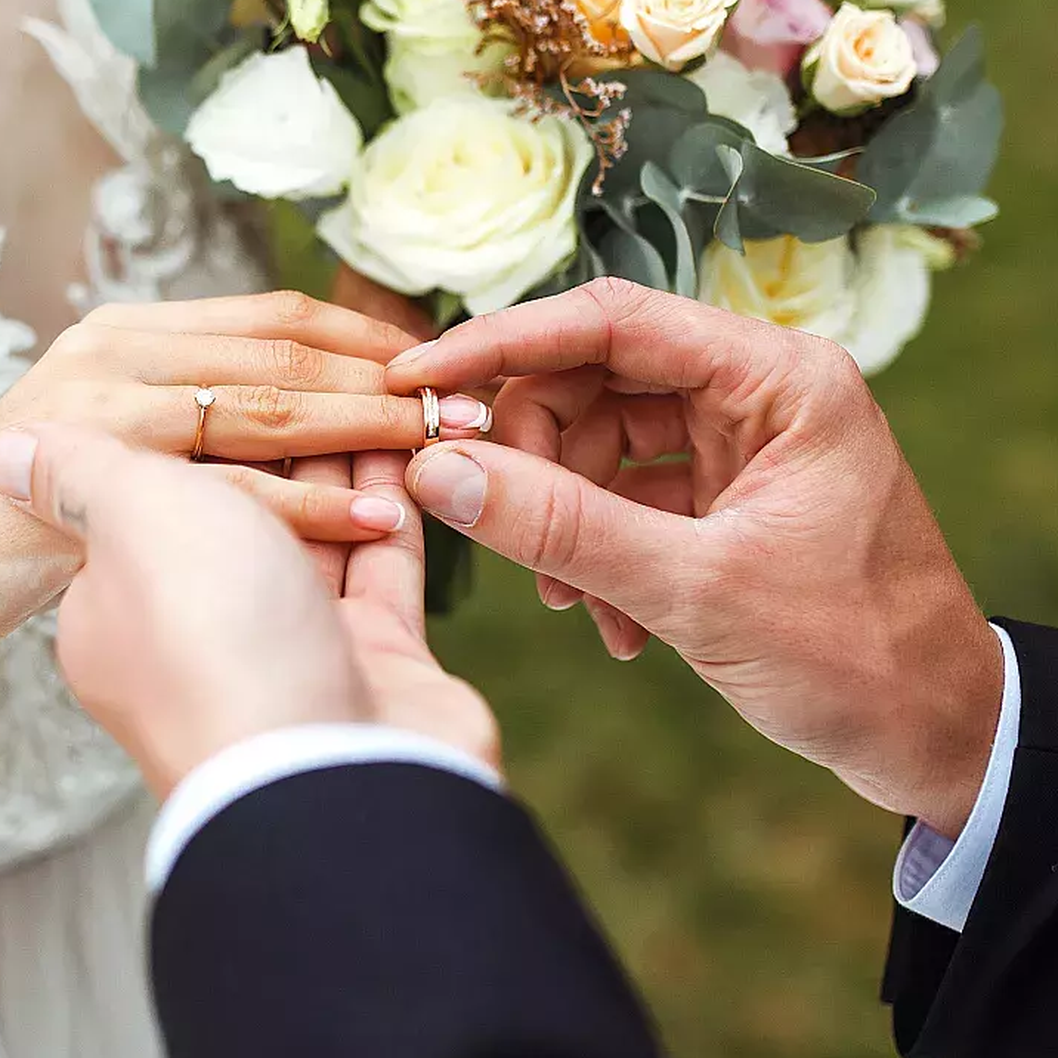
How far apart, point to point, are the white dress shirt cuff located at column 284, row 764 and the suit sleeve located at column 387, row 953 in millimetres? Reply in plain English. The distance is about 60 millimeters.
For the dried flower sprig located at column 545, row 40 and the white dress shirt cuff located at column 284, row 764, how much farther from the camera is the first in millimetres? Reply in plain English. 202 millimeters behind.
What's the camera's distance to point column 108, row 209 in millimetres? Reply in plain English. Roughly 878 millimeters from the viewpoint.
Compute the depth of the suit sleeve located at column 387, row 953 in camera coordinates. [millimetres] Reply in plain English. I'd estimate 490 millimeters.
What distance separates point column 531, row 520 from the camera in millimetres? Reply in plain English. 687 millimeters from the camera.
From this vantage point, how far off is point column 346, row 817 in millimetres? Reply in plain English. Estimated at 513 millimeters.
